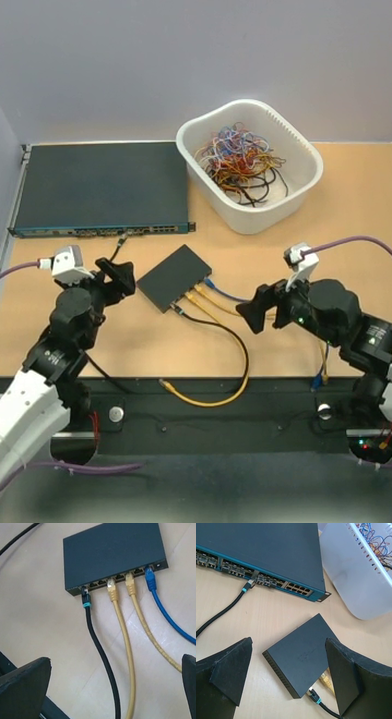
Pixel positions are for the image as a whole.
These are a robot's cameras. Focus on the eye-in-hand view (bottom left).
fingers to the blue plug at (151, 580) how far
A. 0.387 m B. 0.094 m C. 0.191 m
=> C
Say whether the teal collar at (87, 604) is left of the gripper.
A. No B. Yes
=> B
